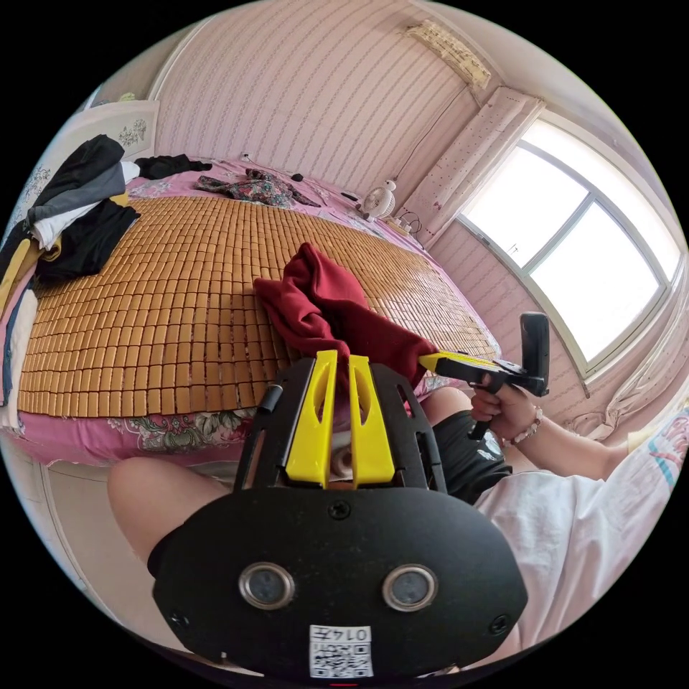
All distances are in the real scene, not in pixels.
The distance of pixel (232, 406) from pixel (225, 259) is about 365 mm.
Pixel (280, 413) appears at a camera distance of 80 mm.
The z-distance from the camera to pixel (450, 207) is 1503 mm.
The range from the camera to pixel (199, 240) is 401 mm.
